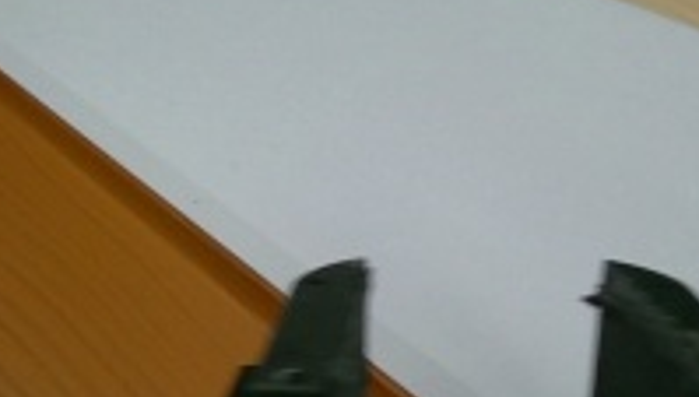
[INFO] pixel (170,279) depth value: 26.8 centimeters
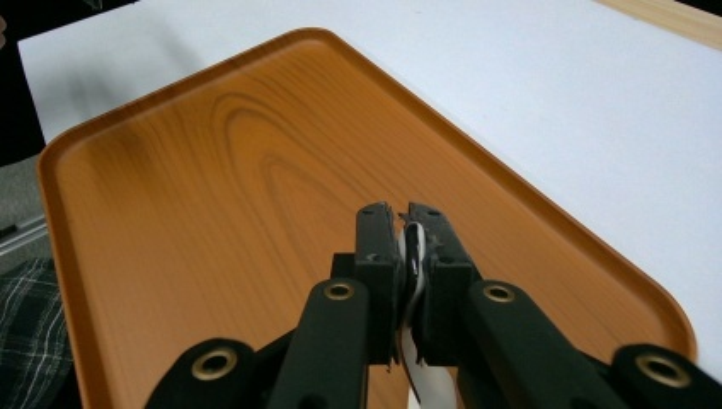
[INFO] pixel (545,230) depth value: 22.2 centimeters
